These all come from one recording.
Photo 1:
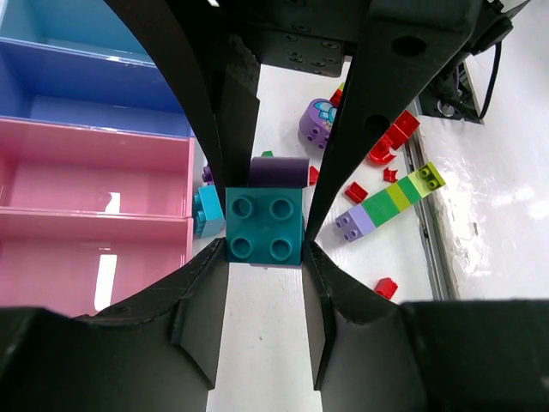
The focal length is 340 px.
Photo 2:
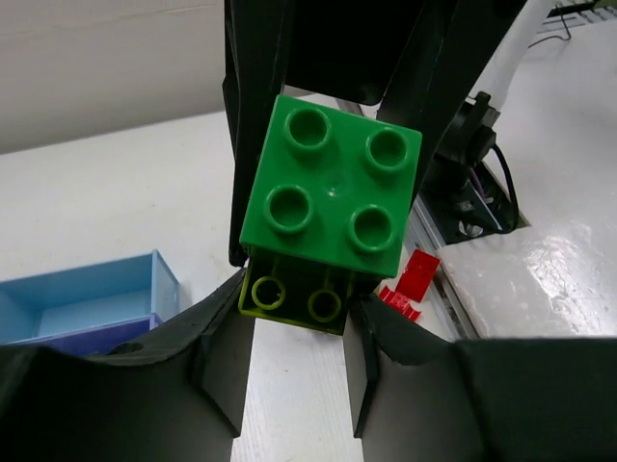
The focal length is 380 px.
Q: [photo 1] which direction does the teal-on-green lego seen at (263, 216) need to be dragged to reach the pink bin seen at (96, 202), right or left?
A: left
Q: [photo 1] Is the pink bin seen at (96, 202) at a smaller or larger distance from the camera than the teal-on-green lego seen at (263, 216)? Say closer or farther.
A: farther
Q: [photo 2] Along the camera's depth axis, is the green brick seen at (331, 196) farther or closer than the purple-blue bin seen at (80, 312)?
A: closer
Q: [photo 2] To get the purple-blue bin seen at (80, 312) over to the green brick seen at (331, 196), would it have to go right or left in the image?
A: right
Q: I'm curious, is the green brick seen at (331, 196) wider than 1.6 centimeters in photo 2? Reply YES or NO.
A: YES
